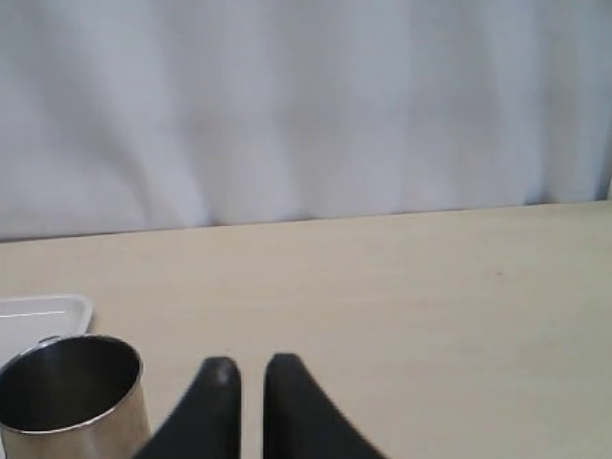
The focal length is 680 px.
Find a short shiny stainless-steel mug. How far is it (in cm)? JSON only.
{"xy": [66, 401], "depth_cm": 40.9}
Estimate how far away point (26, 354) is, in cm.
38.4
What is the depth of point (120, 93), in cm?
66.2
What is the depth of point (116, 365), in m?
0.392
